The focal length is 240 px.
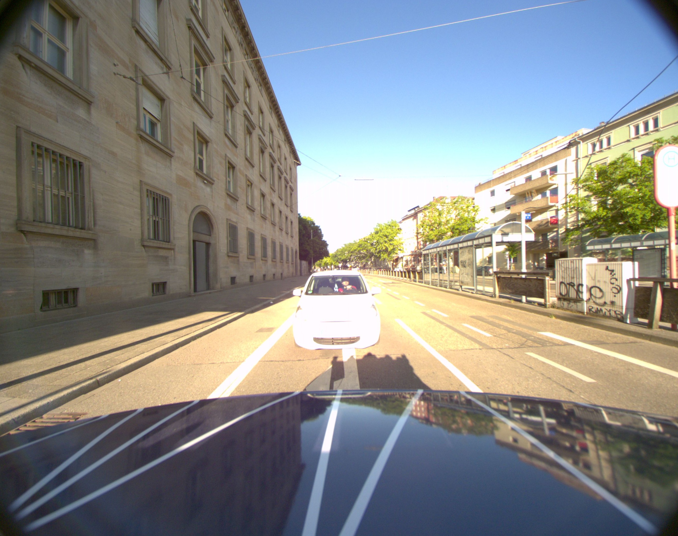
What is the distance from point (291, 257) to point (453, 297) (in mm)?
26887

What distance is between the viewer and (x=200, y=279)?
12893 mm

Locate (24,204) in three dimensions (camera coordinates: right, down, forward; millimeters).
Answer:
(-7408, -1556, 5584)

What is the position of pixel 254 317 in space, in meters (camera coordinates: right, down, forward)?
(-3.07, 1.68, 8.52)

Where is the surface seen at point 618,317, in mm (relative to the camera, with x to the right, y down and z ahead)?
(6214, 1035, 5323)

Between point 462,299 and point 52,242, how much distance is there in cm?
1406

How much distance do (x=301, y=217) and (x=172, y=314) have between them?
54.4 meters

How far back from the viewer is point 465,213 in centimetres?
4005

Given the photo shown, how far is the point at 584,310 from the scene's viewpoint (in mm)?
6035

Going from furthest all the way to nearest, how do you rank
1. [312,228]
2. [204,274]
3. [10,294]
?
1. [312,228]
2. [204,274]
3. [10,294]

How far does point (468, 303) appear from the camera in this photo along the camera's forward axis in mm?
9799

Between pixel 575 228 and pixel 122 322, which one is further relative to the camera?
pixel 575 228

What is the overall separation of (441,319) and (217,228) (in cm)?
1321

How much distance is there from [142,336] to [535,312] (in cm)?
1084

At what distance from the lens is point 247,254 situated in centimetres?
1887

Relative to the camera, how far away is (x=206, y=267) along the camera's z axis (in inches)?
547

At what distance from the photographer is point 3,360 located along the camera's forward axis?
13.8 feet

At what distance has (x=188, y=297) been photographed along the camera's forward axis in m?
11.5

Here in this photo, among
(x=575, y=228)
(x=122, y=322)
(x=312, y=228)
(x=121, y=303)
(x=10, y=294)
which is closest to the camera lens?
(x=10, y=294)

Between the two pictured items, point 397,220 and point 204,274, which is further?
point 397,220

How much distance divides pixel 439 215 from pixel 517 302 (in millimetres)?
36609

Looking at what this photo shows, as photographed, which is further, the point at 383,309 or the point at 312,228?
the point at 312,228

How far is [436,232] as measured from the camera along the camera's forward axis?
134ft
